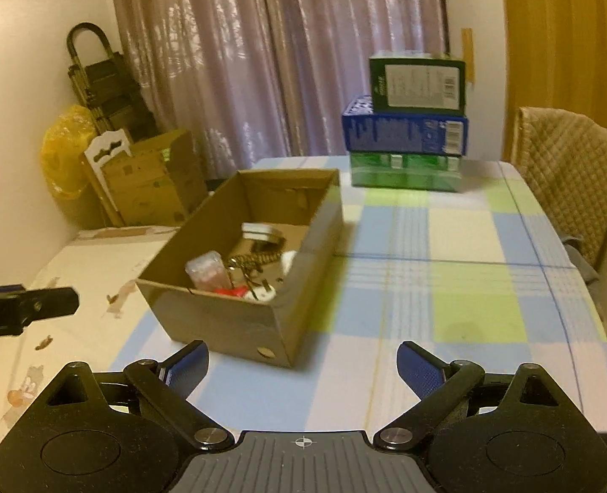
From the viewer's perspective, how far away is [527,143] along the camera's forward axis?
67.4cm

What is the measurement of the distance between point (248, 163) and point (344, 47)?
3.094 feet

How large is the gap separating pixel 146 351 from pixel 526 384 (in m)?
0.515

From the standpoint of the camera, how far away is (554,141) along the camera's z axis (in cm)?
64.4

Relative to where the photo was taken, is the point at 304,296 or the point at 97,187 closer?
the point at 304,296

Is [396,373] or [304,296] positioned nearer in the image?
[396,373]

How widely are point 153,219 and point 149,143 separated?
1.260 feet

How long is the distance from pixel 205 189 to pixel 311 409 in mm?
1394

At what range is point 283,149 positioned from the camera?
1840 millimetres

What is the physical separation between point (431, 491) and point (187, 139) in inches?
59.53

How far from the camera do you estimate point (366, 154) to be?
698 millimetres

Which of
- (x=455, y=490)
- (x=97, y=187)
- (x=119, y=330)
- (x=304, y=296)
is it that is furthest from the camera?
(x=97, y=187)

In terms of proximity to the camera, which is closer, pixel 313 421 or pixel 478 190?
pixel 313 421

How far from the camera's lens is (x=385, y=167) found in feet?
2.314

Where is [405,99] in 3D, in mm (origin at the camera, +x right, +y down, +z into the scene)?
(213, -311, 593)

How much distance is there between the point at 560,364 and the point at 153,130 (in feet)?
7.603

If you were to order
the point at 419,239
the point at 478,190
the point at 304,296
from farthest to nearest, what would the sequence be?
the point at 478,190 > the point at 419,239 > the point at 304,296

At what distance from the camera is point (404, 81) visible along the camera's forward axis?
1.863 feet

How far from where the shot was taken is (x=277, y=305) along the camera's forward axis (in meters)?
0.331

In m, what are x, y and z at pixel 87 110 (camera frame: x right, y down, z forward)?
(-1.158, -0.760, 1.309)

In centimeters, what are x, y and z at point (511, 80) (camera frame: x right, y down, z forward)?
(56.1, -46.3, 63.6)

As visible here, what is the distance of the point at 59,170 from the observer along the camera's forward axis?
1220 mm

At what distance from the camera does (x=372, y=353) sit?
0.400 metres
